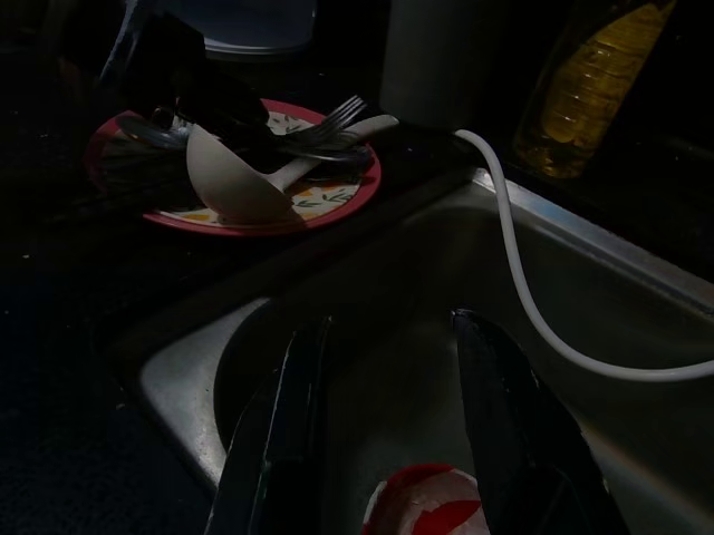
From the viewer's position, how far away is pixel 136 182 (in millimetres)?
288

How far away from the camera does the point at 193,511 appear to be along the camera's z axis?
167 millimetres

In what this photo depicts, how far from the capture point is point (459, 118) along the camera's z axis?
47.3 cm

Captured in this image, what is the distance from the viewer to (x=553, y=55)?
0.43 metres

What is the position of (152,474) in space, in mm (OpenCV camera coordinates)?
(-79, 85, 174)

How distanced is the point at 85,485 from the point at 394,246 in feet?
0.96

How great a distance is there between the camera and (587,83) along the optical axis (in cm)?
41.7

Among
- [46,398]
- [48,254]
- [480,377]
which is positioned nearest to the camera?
[480,377]

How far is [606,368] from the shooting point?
15.37 inches

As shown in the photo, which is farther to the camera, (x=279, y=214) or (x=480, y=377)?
(x=279, y=214)

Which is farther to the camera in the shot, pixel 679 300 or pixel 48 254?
pixel 679 300

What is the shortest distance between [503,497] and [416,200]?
359 millimetres

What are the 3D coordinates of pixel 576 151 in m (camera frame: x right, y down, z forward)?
(0.214, -0.101, 0.440)

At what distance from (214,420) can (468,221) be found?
302 millimetres

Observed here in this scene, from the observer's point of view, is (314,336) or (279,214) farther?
(279,214)

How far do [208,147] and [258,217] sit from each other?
0.160 feet

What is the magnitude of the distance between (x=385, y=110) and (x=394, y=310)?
21.6 centimetres

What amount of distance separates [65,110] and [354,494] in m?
0.41

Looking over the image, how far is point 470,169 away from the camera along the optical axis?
471 mm

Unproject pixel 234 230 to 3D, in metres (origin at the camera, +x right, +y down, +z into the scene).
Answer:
(-0.073, -0.015, 0.269)

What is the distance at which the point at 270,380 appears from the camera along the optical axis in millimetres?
83

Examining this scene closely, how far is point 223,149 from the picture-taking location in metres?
0.25

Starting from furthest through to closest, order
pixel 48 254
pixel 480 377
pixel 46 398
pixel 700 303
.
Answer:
pixel 700 303
pixel 48 254
pixel 46 398
pixel 480 377
